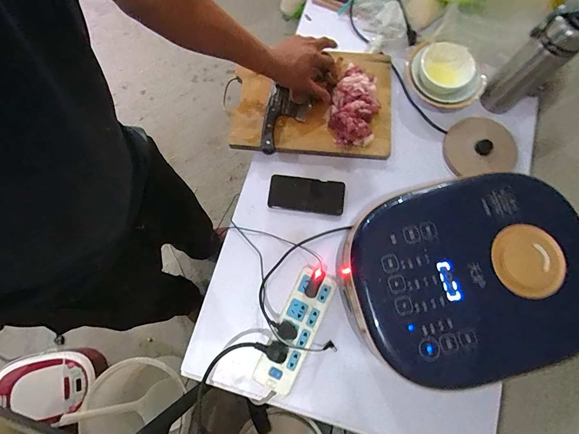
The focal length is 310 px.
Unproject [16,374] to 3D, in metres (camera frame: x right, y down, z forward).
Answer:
(-0.949, 0.545, 1.089)

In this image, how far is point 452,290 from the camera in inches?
16.30

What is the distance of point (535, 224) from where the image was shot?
428 millimetres

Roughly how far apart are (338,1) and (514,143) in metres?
0.55

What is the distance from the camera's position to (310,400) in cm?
59.0

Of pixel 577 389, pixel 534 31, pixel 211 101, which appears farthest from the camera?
pixel 211 101

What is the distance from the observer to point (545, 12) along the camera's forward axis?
55.8cm

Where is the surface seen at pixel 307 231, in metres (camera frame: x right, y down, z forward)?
(0.038, 0.031, 0.677)

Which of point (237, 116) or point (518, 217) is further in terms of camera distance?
point (237, 116)

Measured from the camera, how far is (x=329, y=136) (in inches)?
27.59

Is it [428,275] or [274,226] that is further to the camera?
[274,226]

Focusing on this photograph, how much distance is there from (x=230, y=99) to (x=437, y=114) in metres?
1.12

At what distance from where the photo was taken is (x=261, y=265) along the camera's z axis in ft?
2.16

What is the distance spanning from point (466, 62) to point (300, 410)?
791mm

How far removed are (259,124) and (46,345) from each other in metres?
1.33

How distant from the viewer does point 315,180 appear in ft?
2.31

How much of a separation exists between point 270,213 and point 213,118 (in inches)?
41.94

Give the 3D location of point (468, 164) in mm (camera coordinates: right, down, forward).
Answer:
(394, -115, 691)

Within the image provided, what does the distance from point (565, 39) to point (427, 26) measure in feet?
0.94

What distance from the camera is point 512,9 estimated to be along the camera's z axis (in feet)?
2.21

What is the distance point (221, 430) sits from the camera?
1187mm

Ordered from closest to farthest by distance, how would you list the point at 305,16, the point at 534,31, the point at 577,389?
the point at 577,389 → the point at 534,31 → the point at 305,16

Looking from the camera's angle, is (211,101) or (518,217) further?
(211,101)
